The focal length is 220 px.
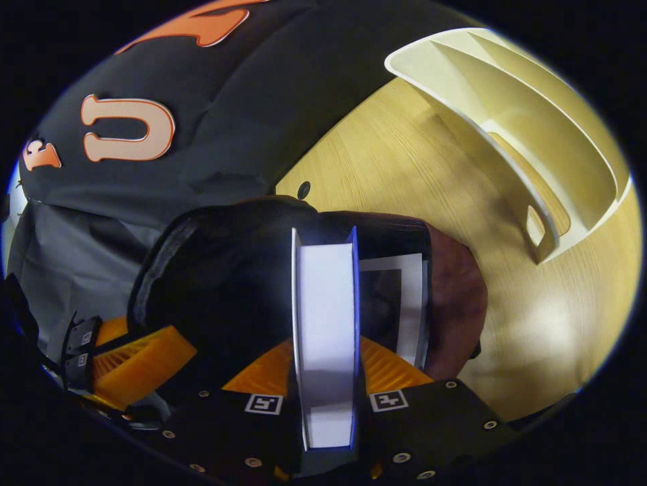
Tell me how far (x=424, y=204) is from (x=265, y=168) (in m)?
0.481

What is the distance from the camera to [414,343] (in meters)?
0.212

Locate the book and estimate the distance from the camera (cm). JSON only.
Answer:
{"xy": [326, 324], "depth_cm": 10.5}

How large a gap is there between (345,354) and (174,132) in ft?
1.877

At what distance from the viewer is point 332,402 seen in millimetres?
93

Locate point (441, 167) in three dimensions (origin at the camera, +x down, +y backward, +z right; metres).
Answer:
(-0.129, -0.275, 0.178)

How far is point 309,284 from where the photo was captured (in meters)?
0.110

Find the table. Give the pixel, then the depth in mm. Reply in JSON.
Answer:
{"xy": [424, 175], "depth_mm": 299}

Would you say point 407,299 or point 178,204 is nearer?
point 407,299

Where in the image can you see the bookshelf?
[518, 128]

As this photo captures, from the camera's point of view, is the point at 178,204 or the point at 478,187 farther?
the point at 178,204

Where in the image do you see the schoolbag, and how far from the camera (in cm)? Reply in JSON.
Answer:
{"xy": [457, 297], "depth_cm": 19.3}

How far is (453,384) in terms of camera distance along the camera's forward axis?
60 millimetres

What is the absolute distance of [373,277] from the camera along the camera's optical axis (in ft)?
0.904

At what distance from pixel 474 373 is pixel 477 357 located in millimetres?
29

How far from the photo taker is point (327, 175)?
19.52 inches

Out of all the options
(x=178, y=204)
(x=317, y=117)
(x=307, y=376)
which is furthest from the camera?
(x=178, y=204)

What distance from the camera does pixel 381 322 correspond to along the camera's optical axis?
252 mm

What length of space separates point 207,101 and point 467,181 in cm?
49.4

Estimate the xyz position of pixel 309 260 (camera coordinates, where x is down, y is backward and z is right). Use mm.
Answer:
(11, -112, -7)

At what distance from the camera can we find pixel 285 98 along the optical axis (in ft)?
1.186
